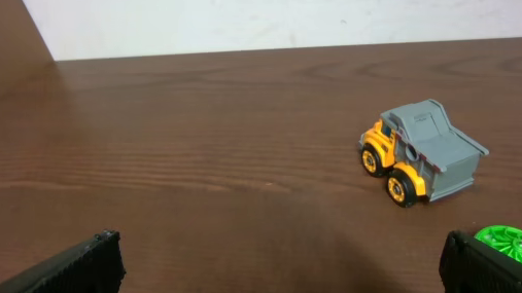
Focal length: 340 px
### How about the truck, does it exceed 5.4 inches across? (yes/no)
No

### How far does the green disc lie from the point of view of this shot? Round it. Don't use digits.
Nine inches

